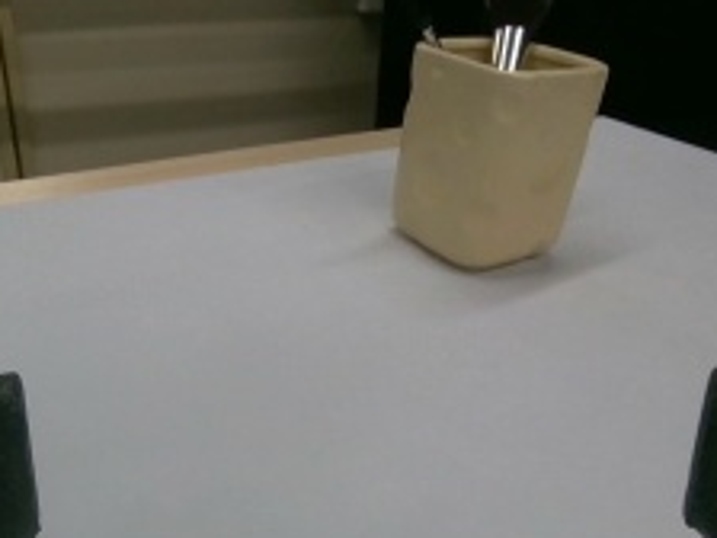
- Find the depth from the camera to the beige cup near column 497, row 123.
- Approximately 34.2 centimeters
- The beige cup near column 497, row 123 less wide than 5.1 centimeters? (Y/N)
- N
